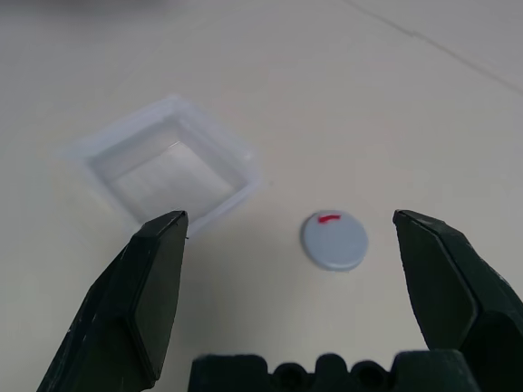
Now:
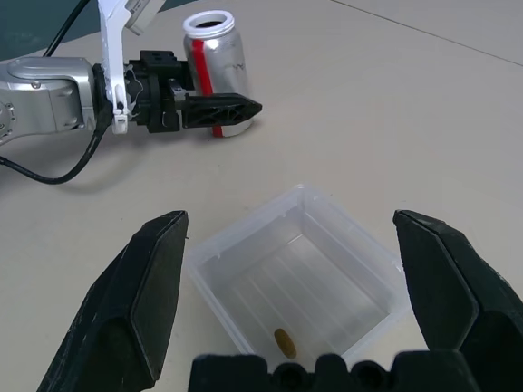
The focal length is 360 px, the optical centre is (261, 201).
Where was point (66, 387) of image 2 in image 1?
on the gripper
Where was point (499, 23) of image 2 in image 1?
out of view
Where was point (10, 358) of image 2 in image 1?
out of view
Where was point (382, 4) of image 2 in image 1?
out of view
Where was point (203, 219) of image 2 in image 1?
[87, 129]
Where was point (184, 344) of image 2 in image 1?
[71, 230]
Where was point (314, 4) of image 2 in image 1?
out of view
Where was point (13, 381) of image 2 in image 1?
out of view
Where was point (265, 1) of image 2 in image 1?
out of view
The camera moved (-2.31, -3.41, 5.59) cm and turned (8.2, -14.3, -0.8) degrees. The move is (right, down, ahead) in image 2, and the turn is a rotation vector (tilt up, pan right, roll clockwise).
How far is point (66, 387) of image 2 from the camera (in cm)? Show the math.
In image 1: it moves with the camera, so can't triangulate
Depth: about 6.3 cm
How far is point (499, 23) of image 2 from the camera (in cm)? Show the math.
In image 1: out of view, so can't triangulate
Depth: about 49.4 cm
